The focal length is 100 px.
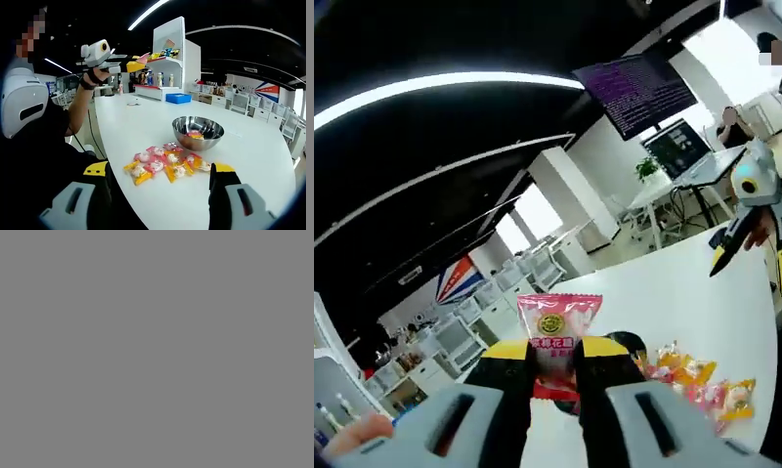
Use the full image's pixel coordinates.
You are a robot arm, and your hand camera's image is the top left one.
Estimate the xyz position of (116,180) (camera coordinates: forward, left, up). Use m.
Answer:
(0.215, 0.111, -0.176)

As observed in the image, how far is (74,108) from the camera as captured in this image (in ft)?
0.984

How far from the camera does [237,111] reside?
1.776 metres

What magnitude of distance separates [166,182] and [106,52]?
40.0 cm

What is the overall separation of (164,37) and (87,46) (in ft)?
5.250

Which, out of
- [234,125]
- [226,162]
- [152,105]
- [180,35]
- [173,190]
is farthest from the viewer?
[180,35]

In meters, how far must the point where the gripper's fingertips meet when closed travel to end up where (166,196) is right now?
0.143

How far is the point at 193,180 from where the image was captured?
0.221m

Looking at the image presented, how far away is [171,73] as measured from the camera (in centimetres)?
133.9

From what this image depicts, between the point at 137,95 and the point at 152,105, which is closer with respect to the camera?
the point at 152,105

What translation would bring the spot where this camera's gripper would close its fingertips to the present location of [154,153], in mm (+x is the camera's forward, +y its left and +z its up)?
(184, 22, -67)

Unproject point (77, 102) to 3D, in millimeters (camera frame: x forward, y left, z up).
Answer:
(295, 309, 48)

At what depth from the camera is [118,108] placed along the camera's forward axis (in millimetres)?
858

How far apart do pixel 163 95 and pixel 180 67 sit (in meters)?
0.476

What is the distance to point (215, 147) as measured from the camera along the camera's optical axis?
1.166 ft

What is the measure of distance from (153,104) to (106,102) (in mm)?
613

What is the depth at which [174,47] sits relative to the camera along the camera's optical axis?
1213 mm

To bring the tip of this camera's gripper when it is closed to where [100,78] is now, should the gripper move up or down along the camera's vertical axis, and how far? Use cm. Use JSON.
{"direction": "up", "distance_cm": 17.0}

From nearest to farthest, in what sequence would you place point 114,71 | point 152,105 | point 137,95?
point 114,71 < point 152,105 < point 137,95

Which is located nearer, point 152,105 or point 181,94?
point 152,105

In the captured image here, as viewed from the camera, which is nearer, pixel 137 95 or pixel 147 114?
pixel 147 114

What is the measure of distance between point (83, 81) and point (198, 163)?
448mm

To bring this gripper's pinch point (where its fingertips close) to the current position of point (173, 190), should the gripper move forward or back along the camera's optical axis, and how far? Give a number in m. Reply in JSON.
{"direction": "forward", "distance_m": 0.067}

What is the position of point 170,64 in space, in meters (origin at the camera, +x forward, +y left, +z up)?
(1.246, -0.169, 0.694)

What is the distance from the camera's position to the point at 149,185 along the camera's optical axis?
20.9cm

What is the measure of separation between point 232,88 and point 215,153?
87.73 inches

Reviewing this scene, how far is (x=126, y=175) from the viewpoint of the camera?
0.234m
